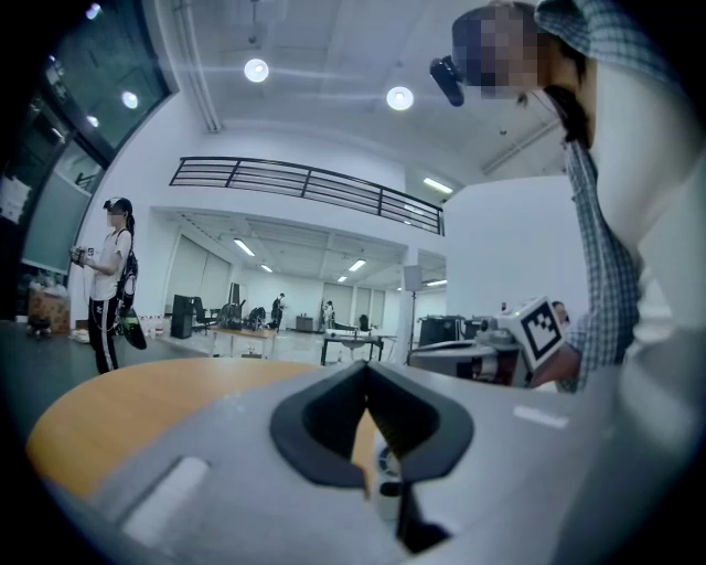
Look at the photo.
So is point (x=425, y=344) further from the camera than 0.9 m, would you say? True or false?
True

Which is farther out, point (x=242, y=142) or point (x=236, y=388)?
point (x=242, y=142)

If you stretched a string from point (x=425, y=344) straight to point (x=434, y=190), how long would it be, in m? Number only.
4.5

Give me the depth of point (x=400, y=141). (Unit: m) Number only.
2.9

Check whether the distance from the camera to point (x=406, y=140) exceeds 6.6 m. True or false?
False

